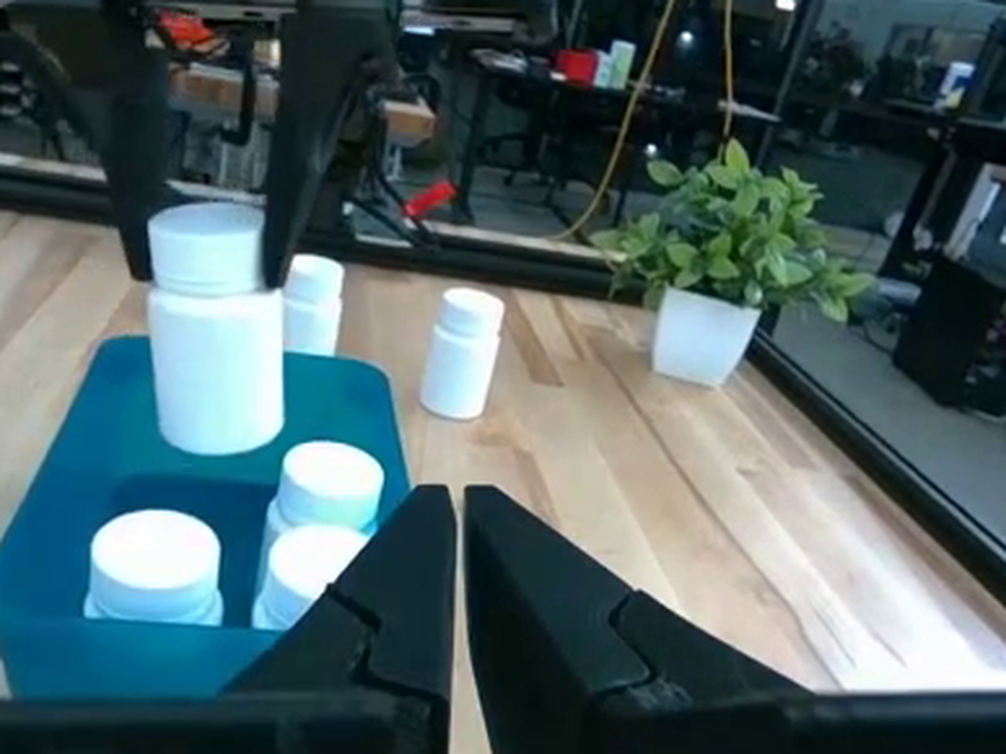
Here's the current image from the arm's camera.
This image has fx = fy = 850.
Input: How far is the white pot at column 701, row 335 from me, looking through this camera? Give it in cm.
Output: 59.1 centimeters
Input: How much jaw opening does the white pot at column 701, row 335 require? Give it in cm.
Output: 6.2 centimeters
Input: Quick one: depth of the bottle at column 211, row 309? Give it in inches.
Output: 9.2 inches
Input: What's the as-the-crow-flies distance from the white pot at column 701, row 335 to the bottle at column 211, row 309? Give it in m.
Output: 0.445 meters
